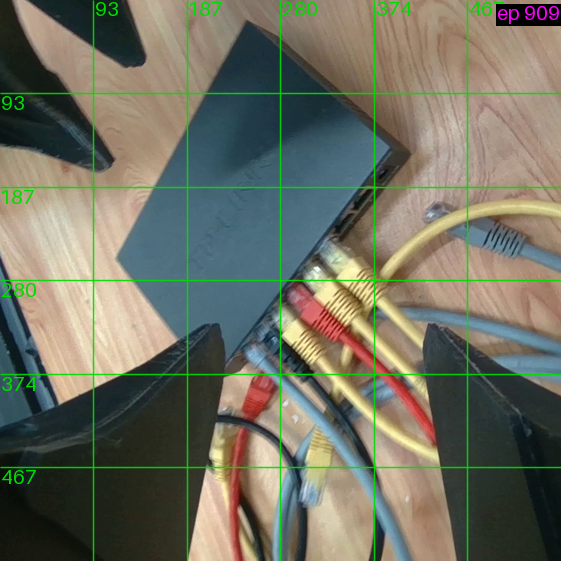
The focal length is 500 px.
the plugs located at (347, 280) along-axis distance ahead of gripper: 0.07 metres
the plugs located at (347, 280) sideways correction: right: 0.01 metres
